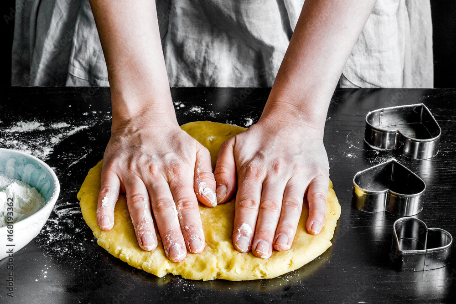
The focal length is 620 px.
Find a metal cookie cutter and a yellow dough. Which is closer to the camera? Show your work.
Metal cookie cutter: at (403, 131), depth: about 86.6 cm
Yellow dough: at (212, 227), depth: about 67.2 cm
Comparison: 67.2 < 86.6
Closer: yellow dough
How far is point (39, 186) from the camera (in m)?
0.66
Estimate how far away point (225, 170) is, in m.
0.71
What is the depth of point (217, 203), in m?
0.70
